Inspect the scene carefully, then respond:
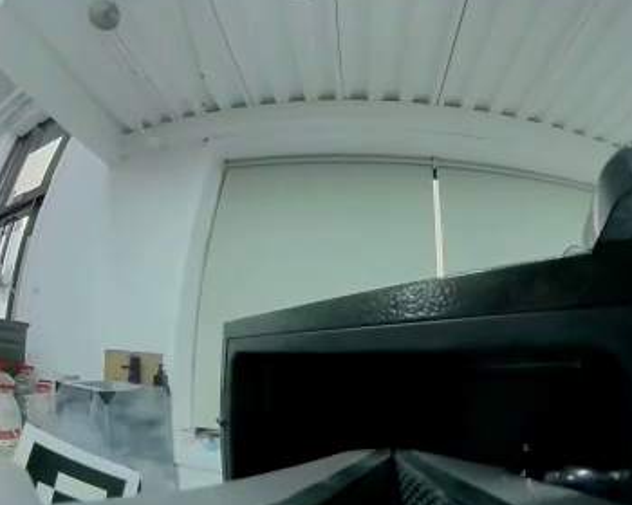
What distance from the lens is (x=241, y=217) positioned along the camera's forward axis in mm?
2197

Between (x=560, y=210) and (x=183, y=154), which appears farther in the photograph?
(x=183, y=154)

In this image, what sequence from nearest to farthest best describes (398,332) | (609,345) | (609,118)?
(609,345), (398,332), (609,118)

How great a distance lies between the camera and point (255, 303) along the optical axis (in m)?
1.910

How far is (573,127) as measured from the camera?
63.06 inches

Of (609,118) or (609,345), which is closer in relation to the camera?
(609,345)

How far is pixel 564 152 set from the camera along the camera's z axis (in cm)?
161.2

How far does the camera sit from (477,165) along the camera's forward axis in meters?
1.966

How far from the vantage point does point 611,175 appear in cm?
5.3

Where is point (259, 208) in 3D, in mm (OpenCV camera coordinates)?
(-437, -341, 2193)

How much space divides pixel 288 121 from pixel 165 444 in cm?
233.1

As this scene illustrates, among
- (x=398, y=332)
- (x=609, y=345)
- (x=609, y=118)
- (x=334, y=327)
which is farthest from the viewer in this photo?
(x=609, y=118)

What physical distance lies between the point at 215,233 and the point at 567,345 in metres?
2.302

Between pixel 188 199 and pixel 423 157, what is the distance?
181.5 centimetres

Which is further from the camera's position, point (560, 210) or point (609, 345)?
point (560, 210)

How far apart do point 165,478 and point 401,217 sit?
2358mm

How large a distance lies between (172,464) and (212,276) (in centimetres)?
130.8

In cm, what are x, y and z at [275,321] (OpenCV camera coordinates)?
(-3.4, 5.5, 22.2)

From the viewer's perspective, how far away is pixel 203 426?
1680 mm

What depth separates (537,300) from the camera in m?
0.074

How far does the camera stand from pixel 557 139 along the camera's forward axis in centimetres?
165.9

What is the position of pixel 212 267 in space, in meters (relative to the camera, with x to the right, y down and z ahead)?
(-0.775, 0.096, 2.082)

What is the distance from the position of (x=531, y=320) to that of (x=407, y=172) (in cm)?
217.9
